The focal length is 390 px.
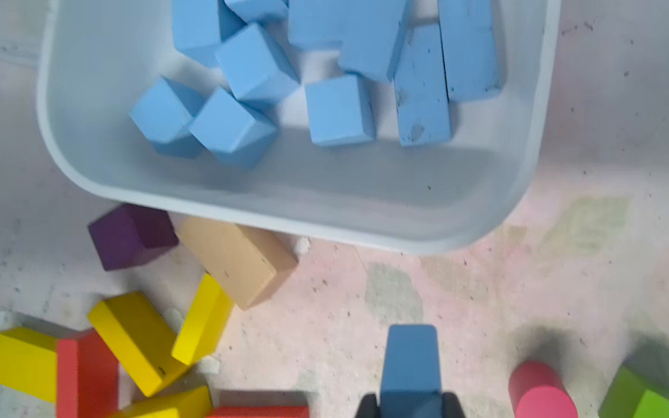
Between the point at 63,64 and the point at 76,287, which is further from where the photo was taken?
the point at 76,287

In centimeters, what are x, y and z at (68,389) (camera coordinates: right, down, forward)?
(-15.1, 9.7, 26.1)

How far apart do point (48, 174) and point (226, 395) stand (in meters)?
0.189

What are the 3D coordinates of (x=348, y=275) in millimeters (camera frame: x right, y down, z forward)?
(11, 37, 239)

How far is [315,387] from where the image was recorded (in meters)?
0.246

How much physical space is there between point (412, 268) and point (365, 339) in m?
0.049

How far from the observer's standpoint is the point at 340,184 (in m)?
0.239

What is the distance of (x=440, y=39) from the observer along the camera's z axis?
0.205 m

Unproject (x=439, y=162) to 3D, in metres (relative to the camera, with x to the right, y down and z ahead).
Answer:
(0.063, -0.026, 0.220)

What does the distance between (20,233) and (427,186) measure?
285 mm

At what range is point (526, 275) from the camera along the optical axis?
0.207 m

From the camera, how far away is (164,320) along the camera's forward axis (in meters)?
0.276

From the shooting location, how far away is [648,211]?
0.610 ft

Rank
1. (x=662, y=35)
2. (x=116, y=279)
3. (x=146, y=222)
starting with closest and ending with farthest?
(x=662, y=35) → (x=146, y=222) → (x=116, y=279)

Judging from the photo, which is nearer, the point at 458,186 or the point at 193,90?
the point at 458,186

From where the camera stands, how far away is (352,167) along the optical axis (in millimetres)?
237

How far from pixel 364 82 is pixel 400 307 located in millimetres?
128

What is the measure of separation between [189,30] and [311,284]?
15.6 centimetres

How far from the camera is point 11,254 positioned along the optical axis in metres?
0.315

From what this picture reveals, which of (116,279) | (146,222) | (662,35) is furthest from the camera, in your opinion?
(116,279)

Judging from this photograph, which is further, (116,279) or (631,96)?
(116,279)

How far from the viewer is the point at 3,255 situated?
1.039 ft

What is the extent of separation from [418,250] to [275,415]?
0.142 m
